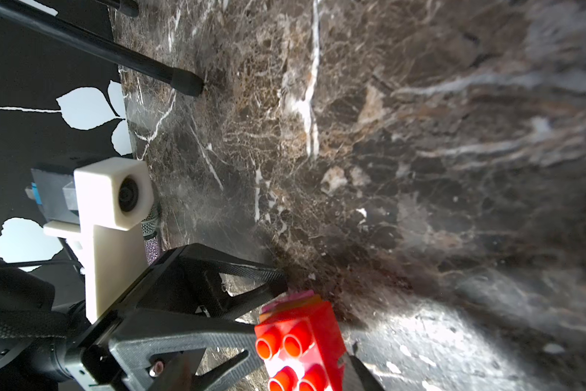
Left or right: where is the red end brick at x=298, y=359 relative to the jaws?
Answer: right
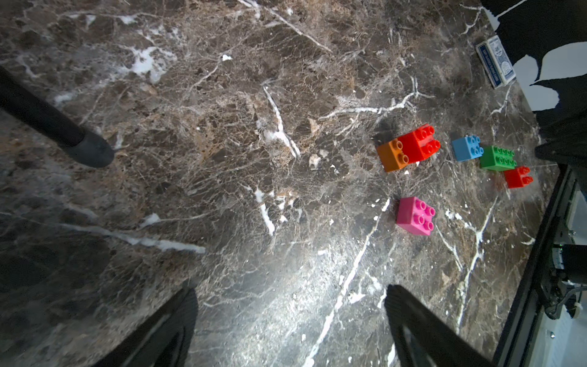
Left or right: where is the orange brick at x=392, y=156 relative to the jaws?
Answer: right
